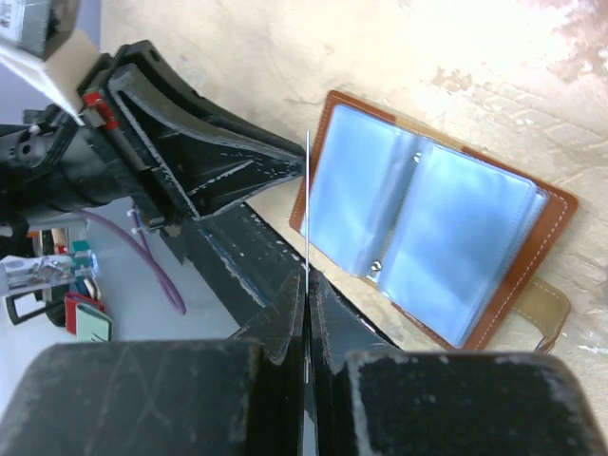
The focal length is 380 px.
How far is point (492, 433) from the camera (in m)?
0.03
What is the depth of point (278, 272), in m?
0.31
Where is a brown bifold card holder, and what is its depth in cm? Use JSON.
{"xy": [446, 228], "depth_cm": 19.1}
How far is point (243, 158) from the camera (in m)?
0.24
